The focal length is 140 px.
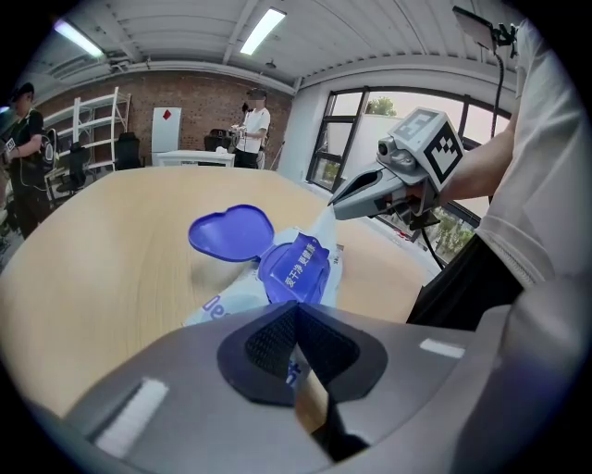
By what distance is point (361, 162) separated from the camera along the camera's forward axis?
7.401ft

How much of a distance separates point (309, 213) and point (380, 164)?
262 mm

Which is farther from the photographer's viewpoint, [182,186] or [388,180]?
[182,186]

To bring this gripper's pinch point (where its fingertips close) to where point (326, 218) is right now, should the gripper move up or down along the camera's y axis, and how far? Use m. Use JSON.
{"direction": "up", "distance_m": 0.073}

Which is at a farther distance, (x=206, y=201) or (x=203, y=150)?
(x=203, y=150)

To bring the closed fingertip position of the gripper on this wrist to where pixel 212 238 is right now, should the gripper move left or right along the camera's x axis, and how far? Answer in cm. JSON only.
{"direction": "left", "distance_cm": 10.0}

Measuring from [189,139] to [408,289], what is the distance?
165.88 inches

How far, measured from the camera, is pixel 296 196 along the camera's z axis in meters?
0.542

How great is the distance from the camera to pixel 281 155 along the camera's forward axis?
149.47 inches

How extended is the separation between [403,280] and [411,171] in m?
0.229

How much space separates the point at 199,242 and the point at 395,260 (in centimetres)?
39.8

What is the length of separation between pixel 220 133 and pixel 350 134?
244.3 centimetres

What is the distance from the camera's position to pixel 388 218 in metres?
2.076

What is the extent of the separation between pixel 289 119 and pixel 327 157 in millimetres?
1797

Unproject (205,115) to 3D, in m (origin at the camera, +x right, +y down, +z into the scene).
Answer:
(-2.075, -2.756, 2.313)

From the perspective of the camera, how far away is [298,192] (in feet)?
1.995

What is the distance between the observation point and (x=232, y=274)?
17.5 cm

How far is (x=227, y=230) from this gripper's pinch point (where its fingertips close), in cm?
11.6

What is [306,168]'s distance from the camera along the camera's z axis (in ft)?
10.637

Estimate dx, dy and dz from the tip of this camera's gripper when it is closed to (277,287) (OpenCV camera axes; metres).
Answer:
(-0.024, -0.005, 0.009)

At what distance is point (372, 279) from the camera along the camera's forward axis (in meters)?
0.230

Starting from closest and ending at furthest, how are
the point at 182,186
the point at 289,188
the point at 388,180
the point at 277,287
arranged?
the point at 277,287 < the point at 388,180 < the point at 182,186 < the point at 289,188

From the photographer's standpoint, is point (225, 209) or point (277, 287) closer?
point (277, 287)

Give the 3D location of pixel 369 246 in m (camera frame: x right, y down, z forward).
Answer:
(0.190, 0.034, 0.330)

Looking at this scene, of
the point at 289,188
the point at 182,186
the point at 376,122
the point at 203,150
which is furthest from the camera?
the point at 203,150

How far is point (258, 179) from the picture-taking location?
0.662 m

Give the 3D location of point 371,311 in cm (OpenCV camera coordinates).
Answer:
(11.0, 11.3, 17.0)
